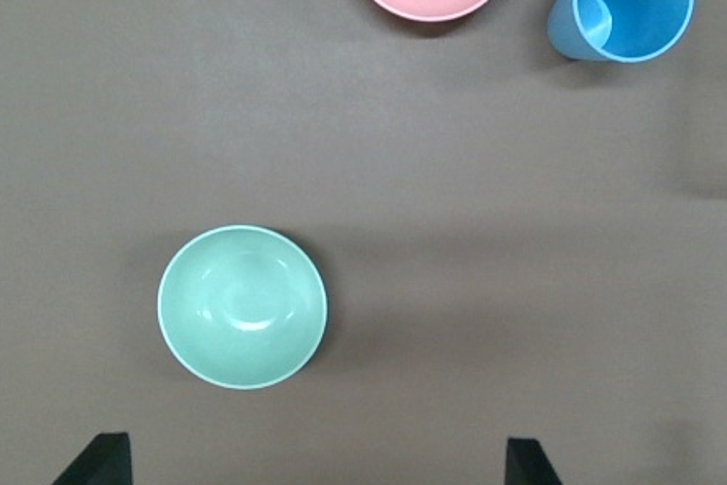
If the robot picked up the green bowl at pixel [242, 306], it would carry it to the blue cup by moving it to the right in the frame.
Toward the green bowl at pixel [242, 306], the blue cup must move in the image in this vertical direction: down.
